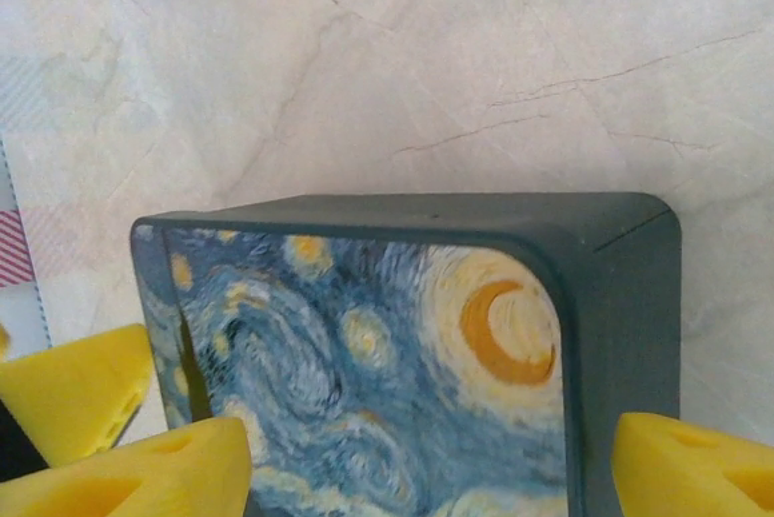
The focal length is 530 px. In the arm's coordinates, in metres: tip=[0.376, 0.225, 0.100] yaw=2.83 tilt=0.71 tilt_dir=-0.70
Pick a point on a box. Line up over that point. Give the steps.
Box: at (623, 323)
Going straight down, the gripper lands at: (471, 411)
Gap right in the image ~ 0.020 m
Gap up in the image ~ 0.016 m
Image right, in the arm's axes = (cos(yaw), sin(yaw)) = (cos(2.83), sin(2.83)) = (-0.952, 0.307)
Image up, in the arm's axes = (-sin(yaw), cos(yaw)) = (-0.307, -0.952)
Move = gap right * image right + gap up * image up = 0.020 * (-0.952, 0.307) + 0.016 * (-0.307, -0.952) = (-0.024, -0.009) m
New position = tip + move = (0.376, 0.225) + (-0.024, -0.009) = (0.352, 0.216) m
Length of the move = sqrt((-0.024)**2 + (-0.009)**2) = 0.026 m
Lined up before moving (within 0.02 m)? 0.026 >= 0.02, so no
